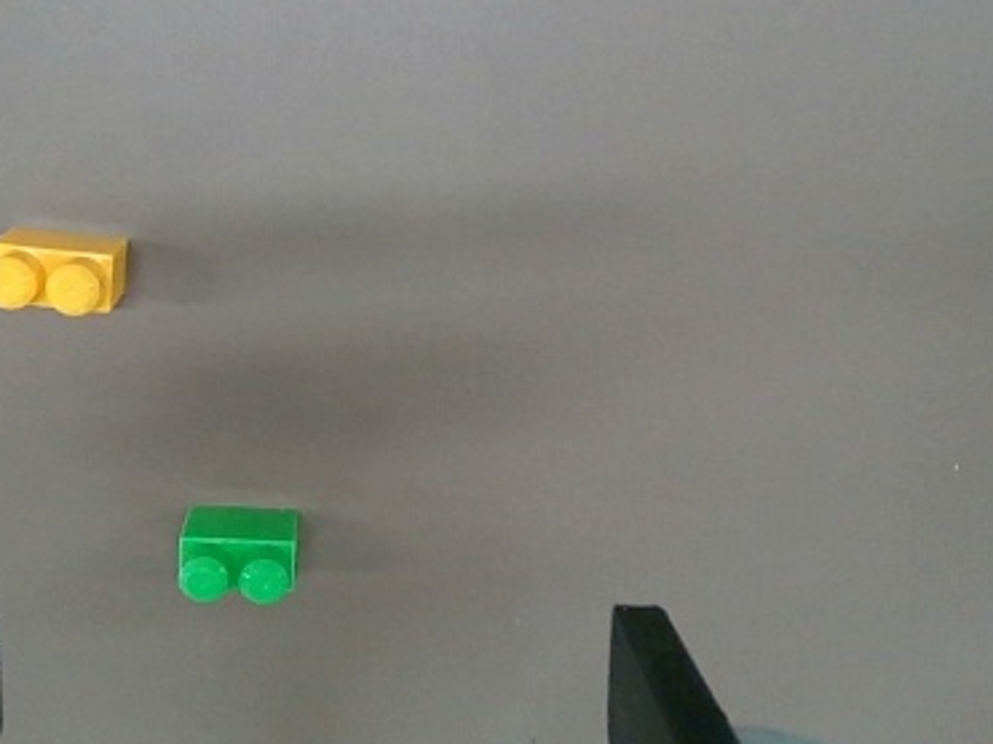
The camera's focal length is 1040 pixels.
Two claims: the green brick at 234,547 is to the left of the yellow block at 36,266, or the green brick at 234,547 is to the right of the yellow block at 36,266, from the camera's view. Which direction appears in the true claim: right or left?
right

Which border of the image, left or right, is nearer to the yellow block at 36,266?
left

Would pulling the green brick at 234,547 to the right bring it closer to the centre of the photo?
yes

